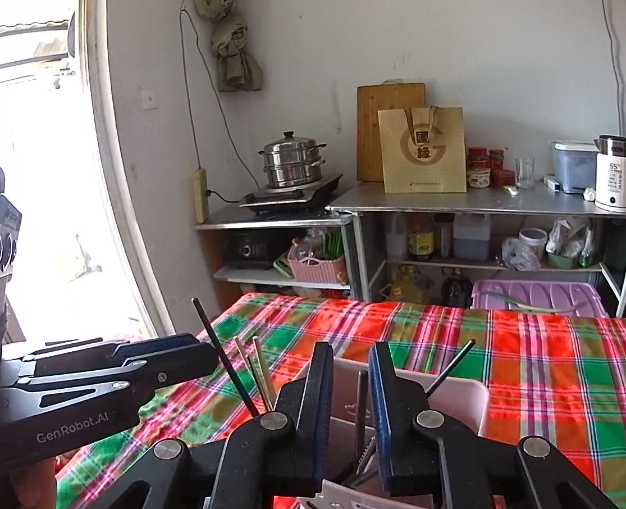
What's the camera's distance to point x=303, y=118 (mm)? roughly 1592 millimeters
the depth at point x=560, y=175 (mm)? roughly 1046 millimeters
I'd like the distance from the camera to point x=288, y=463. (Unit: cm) roughly 6.2 centimeters
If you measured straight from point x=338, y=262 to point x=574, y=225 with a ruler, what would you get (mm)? roughly 953 millimeters
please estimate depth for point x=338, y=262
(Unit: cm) roughly 128.0 centimeters
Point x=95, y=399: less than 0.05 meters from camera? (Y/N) N
